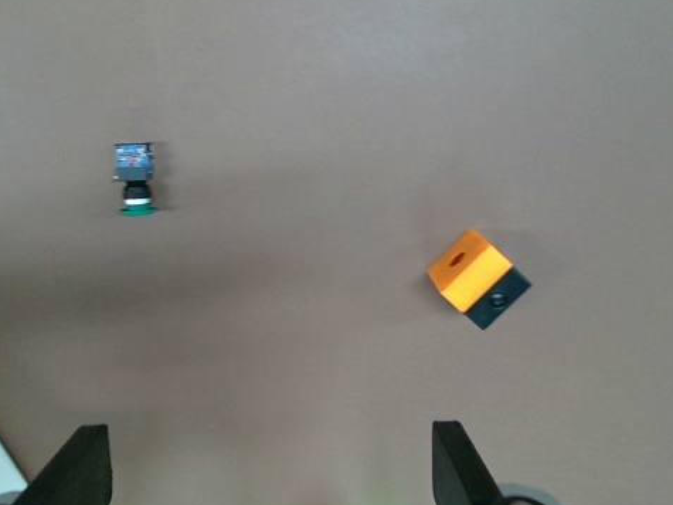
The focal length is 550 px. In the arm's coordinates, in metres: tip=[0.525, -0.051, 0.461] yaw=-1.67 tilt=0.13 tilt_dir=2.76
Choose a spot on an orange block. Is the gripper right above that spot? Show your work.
Orange block: pixel (472, 265)
Going straight down, the gripper lands at: (308, 187)
Gap right in the picture ~ 0.169 m
Gap up in the picture ~ -0.071 m
Picture right, in the arm's axes = (cos(yaw), sin(yaw)) = (cos(-1.67), sin(-1.67)) = (-0.099, -0.995)
Picture up, in the arm's axes = (-sin(yaw), cos(yaw)) = (0.995, -0.099)
Move = gap right * picture right + gap up * picture up = 0.169 * (-0.099, -0.995) + (-0.071) * (0.995, -0.099) = (-0.087, -0.161) m
Goal = tip + move = (0.525, -0.051) + (-0.087, -0.161) = (0.438, -0.212) m
Distance to move = sqrt((-0.087)**2 + (-0.161)**2) = 0.183 m
Lined up (within 0.02 m)? 0.183 >= 0.02, so no
